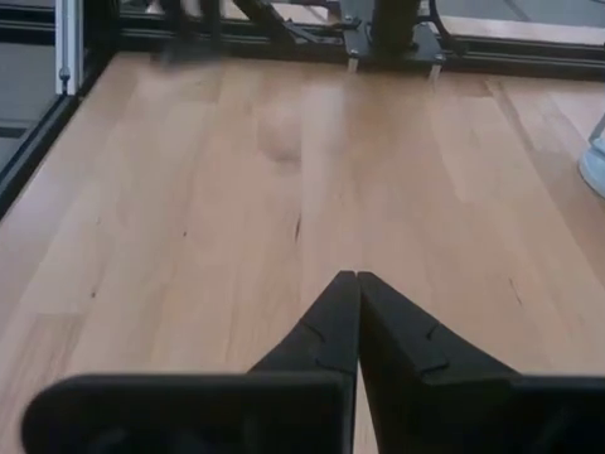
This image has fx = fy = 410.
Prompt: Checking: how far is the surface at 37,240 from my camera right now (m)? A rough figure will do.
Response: 0.31 meters.

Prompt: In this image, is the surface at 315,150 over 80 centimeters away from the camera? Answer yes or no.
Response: No.

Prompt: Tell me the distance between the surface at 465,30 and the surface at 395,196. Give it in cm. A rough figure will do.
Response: 41 centimeters.

